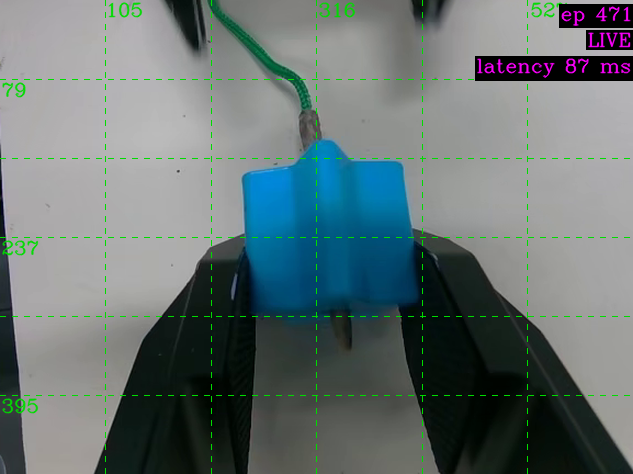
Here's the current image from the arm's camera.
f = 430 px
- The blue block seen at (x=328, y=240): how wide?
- about 3.1 centimetres
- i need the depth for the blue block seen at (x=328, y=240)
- about 7.3 centimetres
